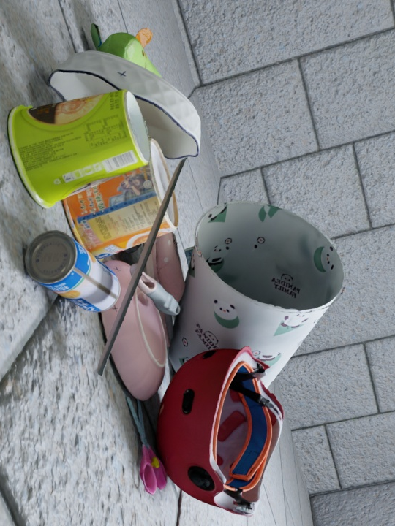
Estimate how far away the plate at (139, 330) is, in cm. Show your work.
Edges: (110, 259), (150, 398)
Actual size parallel to the image plane ≈ 19.2 cm
Size in pixels = √((150 - 110)² + (398 - 259)²) = 145 px
Focal length ≈ 670 px
Distance from the camera = focal length · actual size / size in pixels = 670 · 19.2 / 145 = 88.7 cm
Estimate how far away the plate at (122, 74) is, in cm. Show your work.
Edges: (56, 67), (200, 149)
Actual size parallel to the image plane ≈ 20.5 cm
Size in pixels = √((200 - 56)² + (149 - 67)²) = 166 px
Distance from the camera = focal length · actual size / size in pixels = 670 · 20.5 / 166 = 82.7 cm
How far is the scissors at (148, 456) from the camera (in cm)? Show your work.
Edges: (125, 394), (157, 490)
Actual size parallel to the image plane ≈ 12.6 cm
Size in pixels = √((157 - 125)² + (490 - 394)²) = 101 px
Distance from the camera = focal length · actual size / size in pixels = 670 · 12.6 / 101 = 83.6 cm
